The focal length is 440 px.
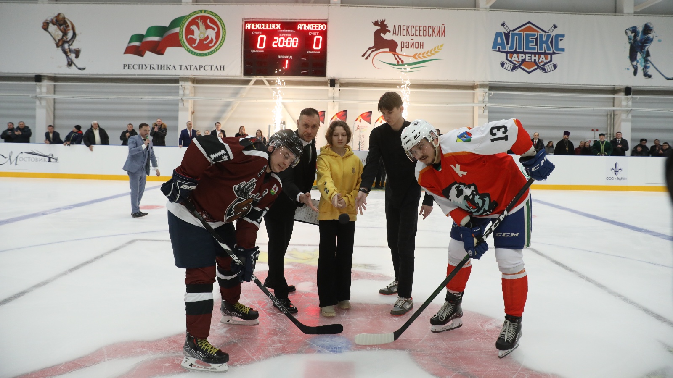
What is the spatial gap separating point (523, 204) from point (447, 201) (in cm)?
37

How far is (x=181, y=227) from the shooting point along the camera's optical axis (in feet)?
6.57

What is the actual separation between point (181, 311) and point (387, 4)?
44.6 feet

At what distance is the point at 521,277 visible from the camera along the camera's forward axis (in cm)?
220

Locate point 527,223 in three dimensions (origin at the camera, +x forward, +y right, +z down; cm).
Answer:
(222, 96, 17)

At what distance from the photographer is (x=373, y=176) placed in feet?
8.99

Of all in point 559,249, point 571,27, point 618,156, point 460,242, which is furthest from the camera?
point 571,27

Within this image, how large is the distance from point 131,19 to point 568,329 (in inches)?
555

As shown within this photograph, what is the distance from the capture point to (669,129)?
47.3 feet

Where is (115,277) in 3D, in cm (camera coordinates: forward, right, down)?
(332, -165, 67)

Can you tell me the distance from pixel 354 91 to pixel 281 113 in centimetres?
247

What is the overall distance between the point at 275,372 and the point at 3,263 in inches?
116

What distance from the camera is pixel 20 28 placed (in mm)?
13195

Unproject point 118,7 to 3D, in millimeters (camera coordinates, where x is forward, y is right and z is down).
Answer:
(13086, -6442, -5361)

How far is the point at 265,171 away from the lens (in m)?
2.14

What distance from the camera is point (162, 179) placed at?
37.4ft

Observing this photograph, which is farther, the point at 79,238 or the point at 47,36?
the point at 47,36

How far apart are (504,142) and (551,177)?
10.0 metres

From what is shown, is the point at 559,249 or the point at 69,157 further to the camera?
the point at 69,157

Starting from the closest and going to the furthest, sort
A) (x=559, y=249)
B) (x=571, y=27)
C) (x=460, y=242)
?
(x=460, y=242) < (x=559, y=249) < (x=571, y=27)

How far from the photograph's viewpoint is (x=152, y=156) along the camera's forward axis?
6547mm

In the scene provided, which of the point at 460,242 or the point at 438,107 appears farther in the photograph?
the point at 438,107

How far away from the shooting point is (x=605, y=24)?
12.9 metres
